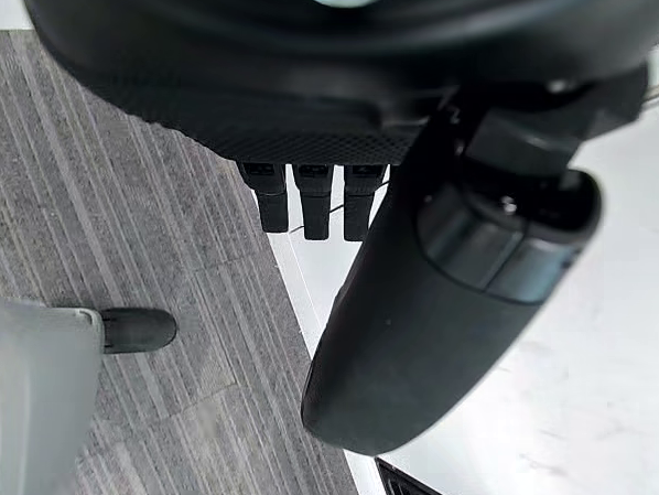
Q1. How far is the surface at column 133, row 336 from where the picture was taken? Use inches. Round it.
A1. 21 inches.

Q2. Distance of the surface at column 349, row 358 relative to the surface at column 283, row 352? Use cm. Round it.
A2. 63 centimeters.

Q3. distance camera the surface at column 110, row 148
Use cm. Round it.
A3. 58 centimeters.

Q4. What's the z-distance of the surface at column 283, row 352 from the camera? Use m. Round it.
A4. 0.65 meters.

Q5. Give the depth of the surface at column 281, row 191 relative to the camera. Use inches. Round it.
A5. 6 inches.

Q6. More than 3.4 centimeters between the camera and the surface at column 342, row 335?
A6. Yes.

